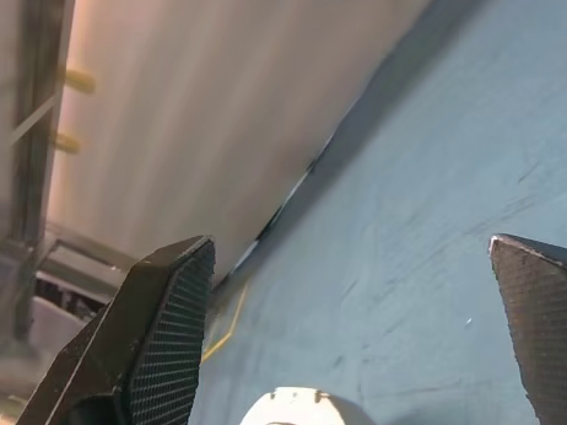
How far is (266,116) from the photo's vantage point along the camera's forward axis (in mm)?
771

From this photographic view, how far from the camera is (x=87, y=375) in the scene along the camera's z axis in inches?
2.51

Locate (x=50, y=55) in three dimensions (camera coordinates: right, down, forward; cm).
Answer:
(-31.2, -21.1, 64.9)

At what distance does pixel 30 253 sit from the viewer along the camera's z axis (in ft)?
3.36

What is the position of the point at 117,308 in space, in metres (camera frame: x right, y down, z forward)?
(-0.025, 0.014, 0.073)

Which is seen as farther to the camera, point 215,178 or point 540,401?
point 215,178

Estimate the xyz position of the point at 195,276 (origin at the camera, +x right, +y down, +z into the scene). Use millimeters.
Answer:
(-16, 12, 92)

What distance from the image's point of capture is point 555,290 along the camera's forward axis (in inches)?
3.09

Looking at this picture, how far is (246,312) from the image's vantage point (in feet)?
2.53

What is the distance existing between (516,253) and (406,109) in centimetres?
41.8

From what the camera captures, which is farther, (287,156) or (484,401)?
(287,156)

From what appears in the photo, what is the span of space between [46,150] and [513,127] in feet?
2.42

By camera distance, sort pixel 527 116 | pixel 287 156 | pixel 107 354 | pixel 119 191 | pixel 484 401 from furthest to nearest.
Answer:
pixel 119 191
pixel 287 156
pixel 527 116
pixel 484 401
pixel 107 354

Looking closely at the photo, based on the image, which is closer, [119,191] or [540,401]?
[540,401]

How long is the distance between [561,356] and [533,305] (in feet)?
0.04

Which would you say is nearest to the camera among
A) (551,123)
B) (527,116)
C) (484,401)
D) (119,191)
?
(484,401)

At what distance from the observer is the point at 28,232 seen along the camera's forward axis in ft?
3.17

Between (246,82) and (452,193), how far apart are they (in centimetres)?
49.1

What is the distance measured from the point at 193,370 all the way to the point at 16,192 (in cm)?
84.4

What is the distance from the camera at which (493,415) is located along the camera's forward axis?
0.673ft

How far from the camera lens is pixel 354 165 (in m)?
0.58

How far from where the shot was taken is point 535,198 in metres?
0.24

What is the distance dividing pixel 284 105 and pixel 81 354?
71.5 centimetres
